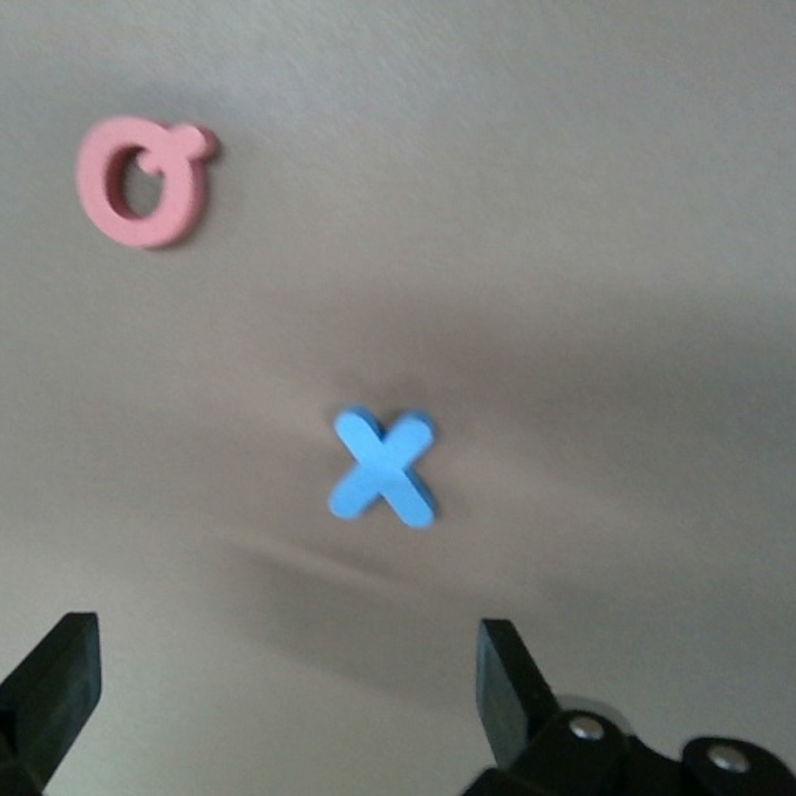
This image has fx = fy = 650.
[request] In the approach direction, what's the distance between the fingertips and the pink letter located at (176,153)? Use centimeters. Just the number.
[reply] 0.6
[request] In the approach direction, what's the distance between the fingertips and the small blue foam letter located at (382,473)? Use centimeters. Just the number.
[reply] 1.3
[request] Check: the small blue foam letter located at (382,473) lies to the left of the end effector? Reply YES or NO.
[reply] NO
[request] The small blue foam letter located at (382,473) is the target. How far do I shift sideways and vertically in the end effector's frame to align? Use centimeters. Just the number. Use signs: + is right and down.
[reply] [2.4, -4.3]
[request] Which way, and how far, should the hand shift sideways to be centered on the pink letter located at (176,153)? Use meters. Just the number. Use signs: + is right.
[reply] -0.028
